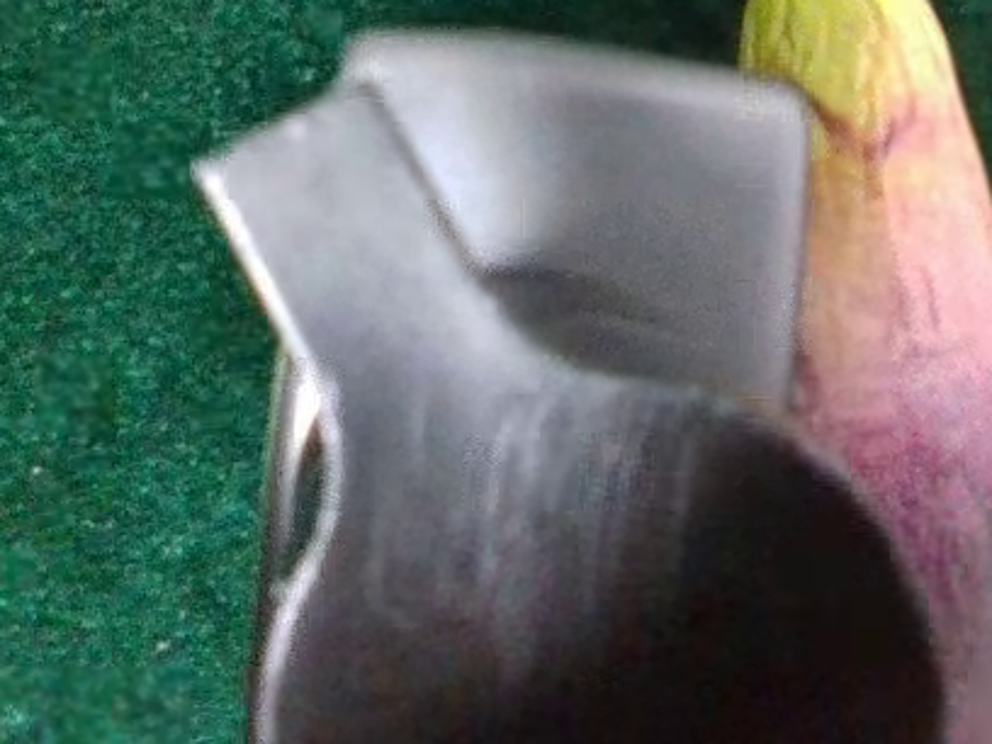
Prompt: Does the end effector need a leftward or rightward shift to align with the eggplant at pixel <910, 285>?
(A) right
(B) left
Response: (A) right

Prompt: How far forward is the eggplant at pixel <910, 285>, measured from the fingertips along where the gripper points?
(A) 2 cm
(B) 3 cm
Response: (B) 3 cm

